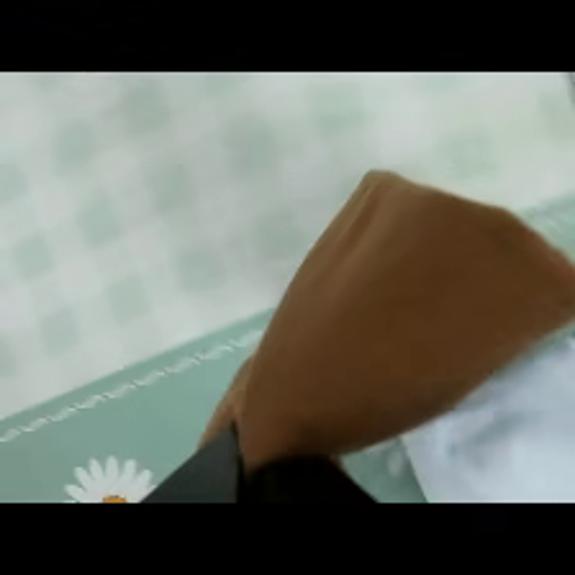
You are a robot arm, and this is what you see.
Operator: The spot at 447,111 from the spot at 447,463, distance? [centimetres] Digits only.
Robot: 29.1
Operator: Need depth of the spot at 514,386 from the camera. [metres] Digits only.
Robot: 0.472
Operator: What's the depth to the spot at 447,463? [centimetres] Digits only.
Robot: 49.3
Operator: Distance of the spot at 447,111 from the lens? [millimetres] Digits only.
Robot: 483
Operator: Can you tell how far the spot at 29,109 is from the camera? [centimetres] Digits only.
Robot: 58.4
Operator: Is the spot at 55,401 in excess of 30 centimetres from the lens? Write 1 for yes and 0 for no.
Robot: 1
